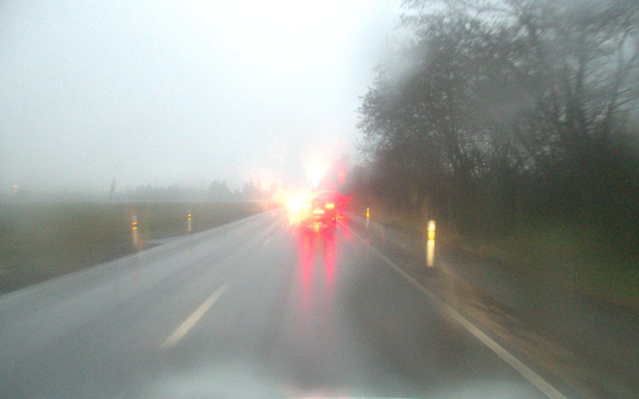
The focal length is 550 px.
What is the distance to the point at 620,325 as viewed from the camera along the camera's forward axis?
763 centimetres

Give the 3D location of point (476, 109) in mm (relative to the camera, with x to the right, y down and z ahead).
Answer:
(6463, -3511, 22333)

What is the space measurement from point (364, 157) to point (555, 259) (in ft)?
108

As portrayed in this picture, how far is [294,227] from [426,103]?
8.09 metres

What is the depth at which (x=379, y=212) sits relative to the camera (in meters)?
27.0

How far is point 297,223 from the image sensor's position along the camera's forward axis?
25440mm

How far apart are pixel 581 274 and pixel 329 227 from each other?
14.6 metres

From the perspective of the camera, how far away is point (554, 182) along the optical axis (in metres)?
17.6

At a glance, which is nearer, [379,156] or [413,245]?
[413,245]

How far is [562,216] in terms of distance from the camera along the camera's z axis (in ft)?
58.4

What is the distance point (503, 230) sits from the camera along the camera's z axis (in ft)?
71.6

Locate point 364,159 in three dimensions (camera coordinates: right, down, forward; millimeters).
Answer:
(3991, -3393, 48276)

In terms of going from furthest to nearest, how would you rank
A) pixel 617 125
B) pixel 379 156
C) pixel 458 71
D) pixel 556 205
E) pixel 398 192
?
1. pixel 398 192
2. pixel 379 156
3. pixel 458 71
4. pixel 556 205
5. pixel 617 125

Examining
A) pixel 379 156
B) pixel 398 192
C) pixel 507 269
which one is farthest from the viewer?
pixel 398 192

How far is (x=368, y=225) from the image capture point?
2704cm

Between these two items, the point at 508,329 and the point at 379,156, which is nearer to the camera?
the point at 508,329

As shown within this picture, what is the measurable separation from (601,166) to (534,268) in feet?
15.3

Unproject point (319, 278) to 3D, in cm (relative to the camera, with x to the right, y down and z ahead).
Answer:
(1, 350, 2522)

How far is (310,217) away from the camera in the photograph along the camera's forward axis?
25525 millimetres

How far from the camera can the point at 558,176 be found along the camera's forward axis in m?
17.8

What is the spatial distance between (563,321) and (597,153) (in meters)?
9.64

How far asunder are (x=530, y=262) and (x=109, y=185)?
763 inches

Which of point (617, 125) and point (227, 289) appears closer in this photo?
point (227, 289)
